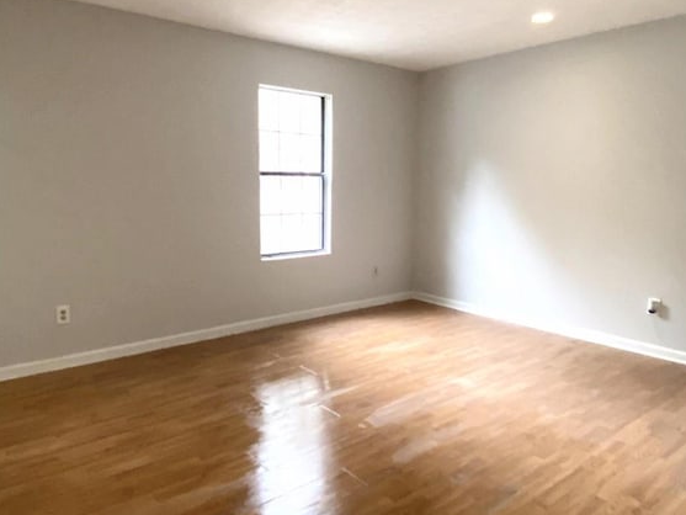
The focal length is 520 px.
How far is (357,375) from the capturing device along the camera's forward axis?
11.5 ft

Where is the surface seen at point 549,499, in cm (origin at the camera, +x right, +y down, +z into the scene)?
(85, 100, 217)

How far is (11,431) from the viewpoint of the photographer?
8.67ft

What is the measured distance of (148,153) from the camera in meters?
3.77

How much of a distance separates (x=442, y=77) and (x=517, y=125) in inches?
42.0

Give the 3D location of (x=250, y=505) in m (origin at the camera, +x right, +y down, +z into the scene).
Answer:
(-0.37, 1.00, 2.08)

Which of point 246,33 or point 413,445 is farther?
point 246,33

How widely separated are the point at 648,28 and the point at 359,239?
9.71 ft

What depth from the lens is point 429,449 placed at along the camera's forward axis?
2.55 m

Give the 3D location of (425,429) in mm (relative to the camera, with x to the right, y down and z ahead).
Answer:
(435, 909, 2758)

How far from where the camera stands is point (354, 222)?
5234 millimetres

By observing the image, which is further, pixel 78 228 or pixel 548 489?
pixel 78 228

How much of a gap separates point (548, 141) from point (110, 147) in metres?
3.55

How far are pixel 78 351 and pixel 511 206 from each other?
12.6ft

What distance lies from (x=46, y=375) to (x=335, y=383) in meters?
1.94

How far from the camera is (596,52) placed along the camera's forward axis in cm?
412

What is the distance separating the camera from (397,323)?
190 inches

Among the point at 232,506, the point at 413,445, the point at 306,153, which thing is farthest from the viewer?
the point at 306,153

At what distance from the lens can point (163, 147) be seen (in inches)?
151

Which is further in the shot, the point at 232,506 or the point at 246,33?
the point at 246,33

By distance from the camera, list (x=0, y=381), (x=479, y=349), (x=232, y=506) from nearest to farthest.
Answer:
1. (x=232, y=506)
2. (x=0, y=381)
3. (x=479, y=349)

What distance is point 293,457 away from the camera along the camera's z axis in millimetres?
2456

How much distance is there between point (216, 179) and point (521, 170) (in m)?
2.72
